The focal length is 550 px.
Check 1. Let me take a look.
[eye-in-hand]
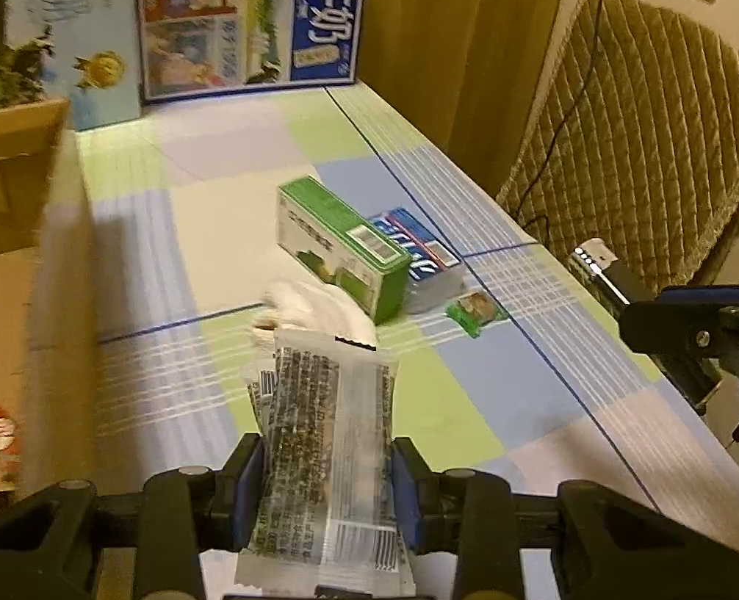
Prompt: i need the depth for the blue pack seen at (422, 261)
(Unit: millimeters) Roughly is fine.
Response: Roughly 406 millimetres

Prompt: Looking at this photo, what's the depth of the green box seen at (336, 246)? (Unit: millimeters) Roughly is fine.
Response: Roughly 381 millimetres

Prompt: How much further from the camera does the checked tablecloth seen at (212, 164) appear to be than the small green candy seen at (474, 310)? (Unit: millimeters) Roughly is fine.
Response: Roughly 122 millimetres

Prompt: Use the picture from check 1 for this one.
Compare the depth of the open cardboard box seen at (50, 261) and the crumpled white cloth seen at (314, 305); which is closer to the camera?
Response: The open cardboard box

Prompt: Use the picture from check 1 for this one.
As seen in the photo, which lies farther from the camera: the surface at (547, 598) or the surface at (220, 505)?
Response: The surface at (547, 598)

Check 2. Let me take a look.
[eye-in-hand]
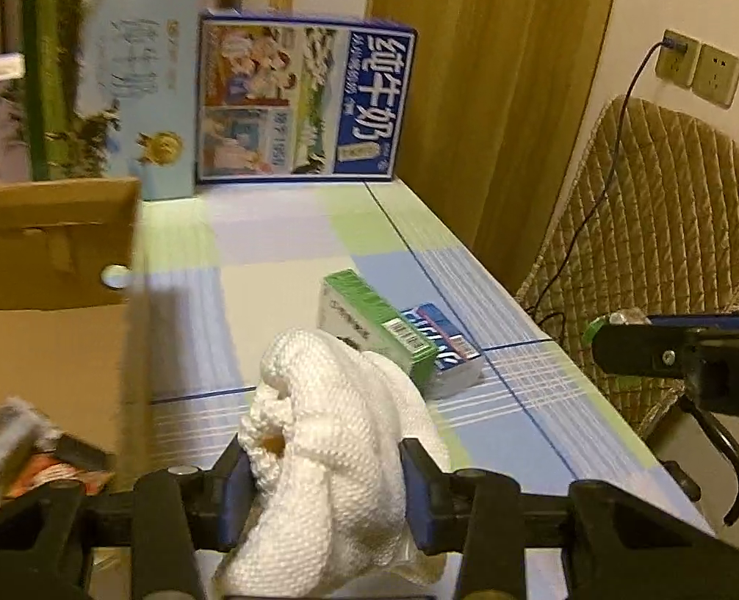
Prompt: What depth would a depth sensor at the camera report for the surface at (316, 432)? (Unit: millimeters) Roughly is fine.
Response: Roughly 118 millimetres

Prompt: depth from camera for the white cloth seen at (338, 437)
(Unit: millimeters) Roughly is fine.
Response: Roughly 118 millimetres

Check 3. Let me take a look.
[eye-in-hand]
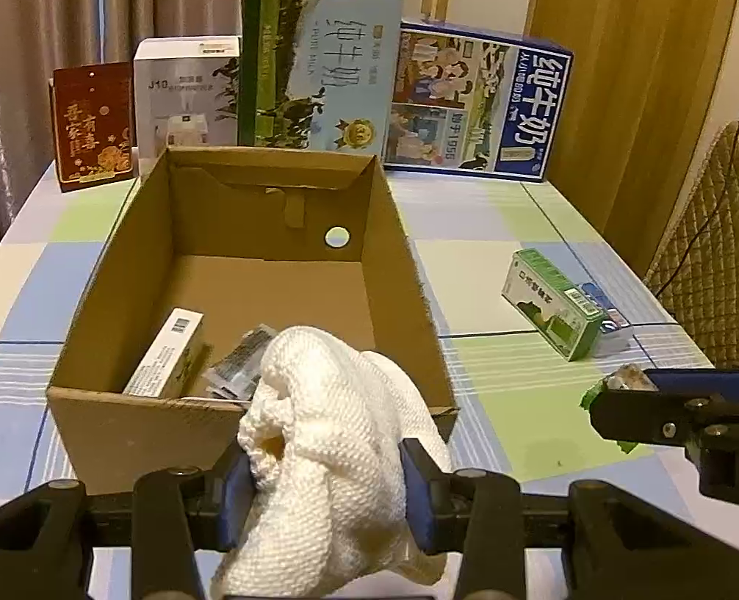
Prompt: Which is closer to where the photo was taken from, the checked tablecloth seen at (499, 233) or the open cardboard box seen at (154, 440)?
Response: The open cardboard box

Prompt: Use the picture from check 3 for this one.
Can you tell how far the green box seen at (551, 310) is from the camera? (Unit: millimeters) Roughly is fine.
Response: Roughly 531 millimetres

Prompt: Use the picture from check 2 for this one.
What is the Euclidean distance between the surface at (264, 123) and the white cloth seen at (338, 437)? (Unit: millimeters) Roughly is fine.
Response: Roughly 625 millimetres

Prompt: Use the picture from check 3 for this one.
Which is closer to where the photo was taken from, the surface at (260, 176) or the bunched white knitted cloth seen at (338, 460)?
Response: The bunched white knitted cloth seen at (338, 460)

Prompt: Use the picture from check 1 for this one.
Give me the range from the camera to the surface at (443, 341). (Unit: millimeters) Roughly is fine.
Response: Roughly 393 millimetres

